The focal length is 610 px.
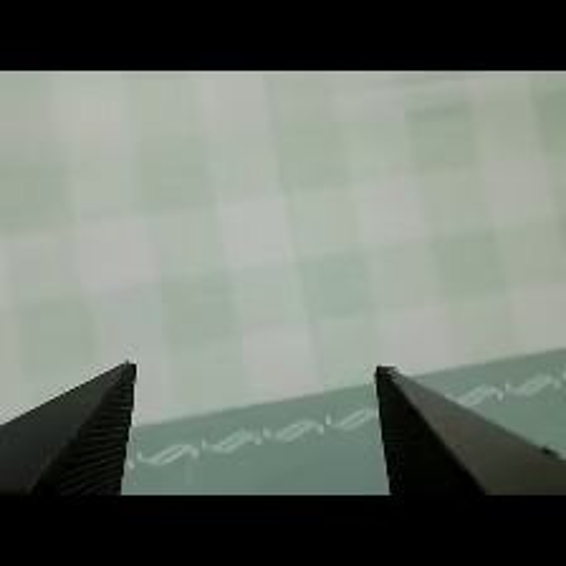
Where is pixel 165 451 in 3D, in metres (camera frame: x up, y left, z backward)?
(-0.085, 0.053, -0.325)

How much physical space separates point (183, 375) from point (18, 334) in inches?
3.52

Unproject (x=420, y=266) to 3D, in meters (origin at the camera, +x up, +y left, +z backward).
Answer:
(0.015, -0.088, -0.341)

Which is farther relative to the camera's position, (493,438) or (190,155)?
(190,155)

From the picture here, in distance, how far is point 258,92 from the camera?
34.3cm

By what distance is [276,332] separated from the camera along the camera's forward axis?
0.33 meters

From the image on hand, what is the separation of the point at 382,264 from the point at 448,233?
0.04m

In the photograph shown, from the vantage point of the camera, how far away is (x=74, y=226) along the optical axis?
1.079ft

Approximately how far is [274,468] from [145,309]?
0.364 ft

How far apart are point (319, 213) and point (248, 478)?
0.494 feet

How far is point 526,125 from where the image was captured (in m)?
0.35

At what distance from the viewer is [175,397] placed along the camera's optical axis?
327 millimetres

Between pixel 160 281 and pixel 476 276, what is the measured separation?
17.7cm

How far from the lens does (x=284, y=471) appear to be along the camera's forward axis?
12.97 inches

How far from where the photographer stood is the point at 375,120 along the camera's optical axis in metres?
0.35

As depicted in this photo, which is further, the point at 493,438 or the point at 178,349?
the point at 178,349

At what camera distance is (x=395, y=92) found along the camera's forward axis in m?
0.35

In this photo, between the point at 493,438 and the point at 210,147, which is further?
the point at 210,147

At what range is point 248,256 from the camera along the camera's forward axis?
334 mm

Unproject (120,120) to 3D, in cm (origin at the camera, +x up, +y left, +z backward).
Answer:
(9.6, 8.0, -33.6)

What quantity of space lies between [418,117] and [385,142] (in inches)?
0.98
